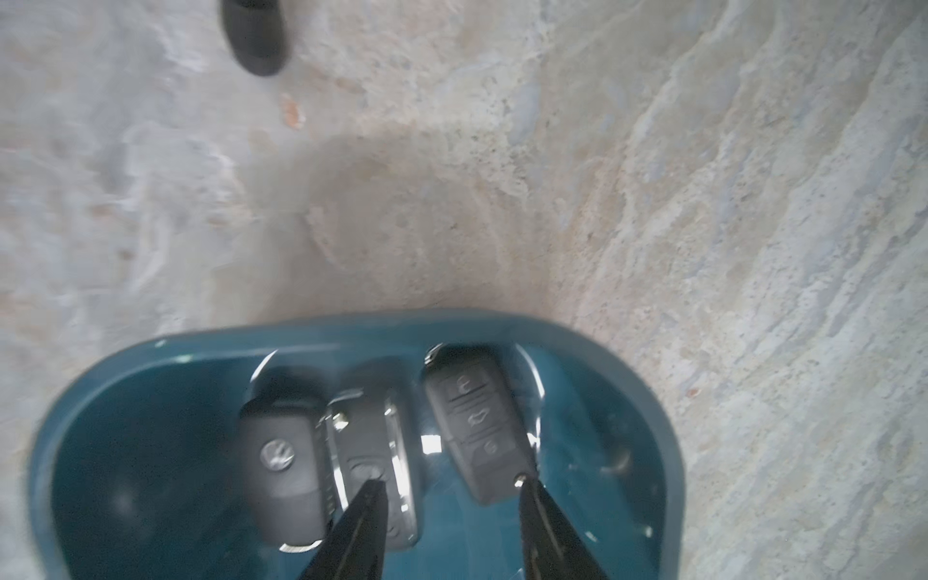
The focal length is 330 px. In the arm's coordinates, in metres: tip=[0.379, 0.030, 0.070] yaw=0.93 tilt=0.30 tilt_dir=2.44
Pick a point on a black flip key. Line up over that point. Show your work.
Black flip key: pixel (469, 393)
Where the gripper would land: (450, 424)
Gap right in the picture ≈ 0.007 m
Gap up in the picture ≈ 0.012 m
Picture right, in the arm's axes = (cos(yaw), sin(yaw)) = (cos(0.93), sin(0.93)) = (0.598, 0.802)
Picture up, in the arm's axes = (-sin(yaw), cos(yaw)) = (-0.802, 0.598)
Move = gap right * picture right + gap up * picture up = 0.007 * (0.598, 0.802) + 0.012 * (-0.802, 0.598) = (-0.005, 0.013) m
Goal = tip + move = (0.379, 0.030) + (-0.005, 0.013) = (0.374, 0.043) m
Distance to move = sqrt((-0.005)^2 + 0.013^2) = 0.014 m
Lined up before moving (within 0.02 m)? 0.014 < 0.02, so yes
